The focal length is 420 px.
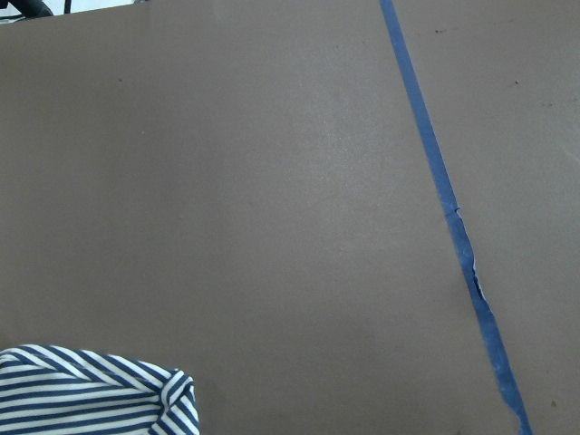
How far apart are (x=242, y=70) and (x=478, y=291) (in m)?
0.23

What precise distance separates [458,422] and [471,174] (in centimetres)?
15.4

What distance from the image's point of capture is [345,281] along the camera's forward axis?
0.26 meters

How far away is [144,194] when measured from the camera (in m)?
0.28

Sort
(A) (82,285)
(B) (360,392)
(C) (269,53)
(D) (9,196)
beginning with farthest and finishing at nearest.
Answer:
1. (C) (269,53)
2. (D) (9,196)
3. (A) (82,285)
4. (B) (360,392)

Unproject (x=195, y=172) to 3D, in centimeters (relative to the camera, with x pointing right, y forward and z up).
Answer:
(-6.6, 28.9, 3.0)

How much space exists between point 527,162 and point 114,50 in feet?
1.05

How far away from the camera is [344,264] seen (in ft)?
0.86

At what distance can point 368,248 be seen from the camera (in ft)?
0.87

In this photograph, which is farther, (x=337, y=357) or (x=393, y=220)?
(x=393, y=220)

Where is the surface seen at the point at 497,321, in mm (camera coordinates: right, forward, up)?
(121, 246, -62)

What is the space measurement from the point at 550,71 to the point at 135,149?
12.21 inches

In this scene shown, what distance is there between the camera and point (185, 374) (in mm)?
234

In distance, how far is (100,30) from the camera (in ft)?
1.12

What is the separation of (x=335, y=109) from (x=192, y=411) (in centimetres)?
21.7

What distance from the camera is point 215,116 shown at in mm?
306

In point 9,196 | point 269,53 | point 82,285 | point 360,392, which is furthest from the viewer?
point 269,53

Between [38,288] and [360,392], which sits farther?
[38,288]

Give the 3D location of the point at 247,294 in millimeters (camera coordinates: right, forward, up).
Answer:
(-27, 257, -48)

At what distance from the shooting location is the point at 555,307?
24.8 cm

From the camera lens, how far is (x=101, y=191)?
28.5 cm

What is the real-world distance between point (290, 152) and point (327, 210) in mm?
50

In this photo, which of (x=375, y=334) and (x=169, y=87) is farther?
(x=169, y=87)
